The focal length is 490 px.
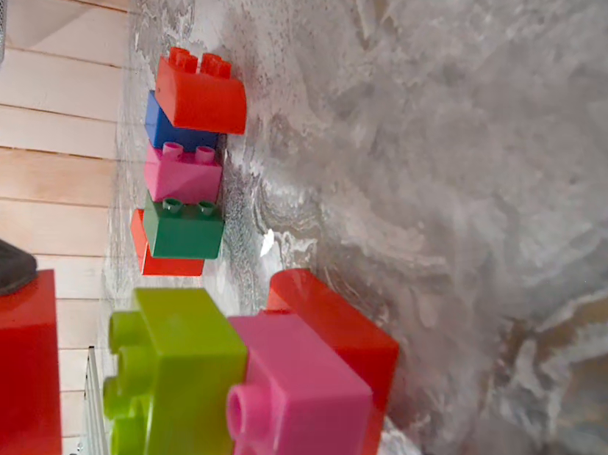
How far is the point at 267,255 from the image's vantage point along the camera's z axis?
18.7cm

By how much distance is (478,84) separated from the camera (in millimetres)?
103

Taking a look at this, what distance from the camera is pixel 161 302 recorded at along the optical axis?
0.112m

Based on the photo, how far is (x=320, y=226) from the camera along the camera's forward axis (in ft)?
0.504

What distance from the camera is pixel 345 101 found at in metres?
0.145

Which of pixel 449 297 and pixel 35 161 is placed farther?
pixel 35 161

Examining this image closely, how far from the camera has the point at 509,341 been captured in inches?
3.77

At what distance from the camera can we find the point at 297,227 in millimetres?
167

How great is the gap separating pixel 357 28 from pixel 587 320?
92mm

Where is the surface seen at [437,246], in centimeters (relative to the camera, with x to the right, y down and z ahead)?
(2.8, 0.4, 11.1)

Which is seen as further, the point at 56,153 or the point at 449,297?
the point at 56,153

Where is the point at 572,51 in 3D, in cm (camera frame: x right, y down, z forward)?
(4.3, -2.7, 8.7)

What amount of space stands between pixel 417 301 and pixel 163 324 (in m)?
0.057

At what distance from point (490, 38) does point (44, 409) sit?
0.114 meters

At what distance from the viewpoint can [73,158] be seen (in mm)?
618

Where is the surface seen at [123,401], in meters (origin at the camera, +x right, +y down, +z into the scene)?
(-0.038, 0.033, 0.099)

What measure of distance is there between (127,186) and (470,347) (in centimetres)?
44.4

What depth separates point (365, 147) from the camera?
0.136 m

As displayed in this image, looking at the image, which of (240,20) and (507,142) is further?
(240,20)

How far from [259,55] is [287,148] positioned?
1.99 inches

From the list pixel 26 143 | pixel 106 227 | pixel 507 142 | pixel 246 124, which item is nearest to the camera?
pixel 507 142

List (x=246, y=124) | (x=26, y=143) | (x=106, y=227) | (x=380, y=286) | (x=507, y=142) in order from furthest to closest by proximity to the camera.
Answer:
(x=106, y=227), (x=26, y=143), (x=246, y=124), (x=380, y=286), (x=507, y=142)

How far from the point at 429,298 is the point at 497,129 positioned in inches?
1.42
